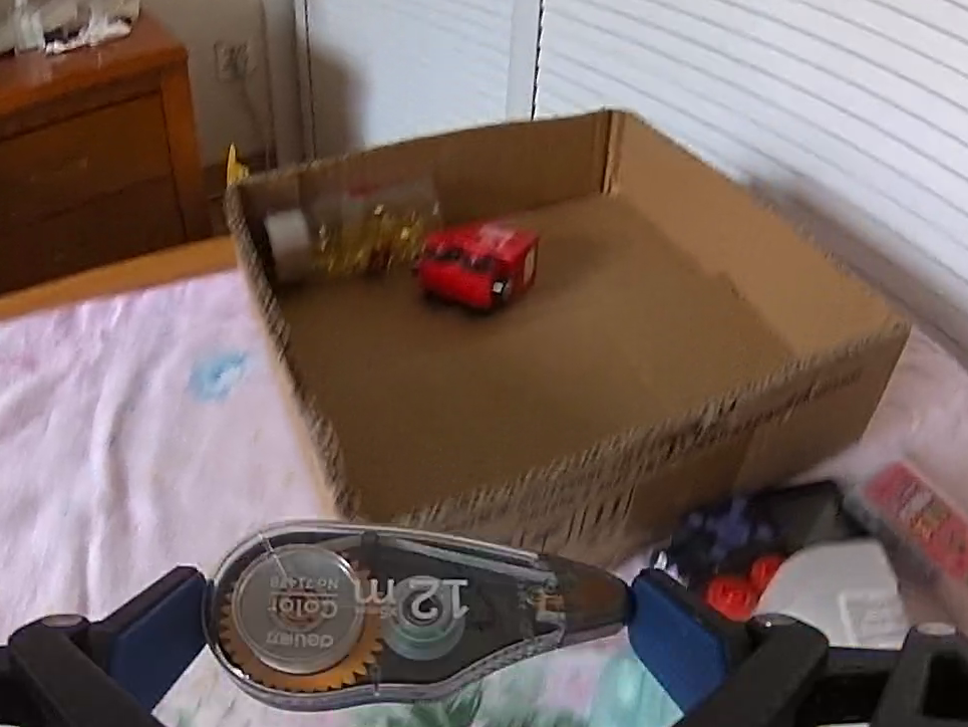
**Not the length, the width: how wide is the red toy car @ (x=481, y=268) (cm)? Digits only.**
6.2

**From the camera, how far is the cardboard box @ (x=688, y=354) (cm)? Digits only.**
36.0

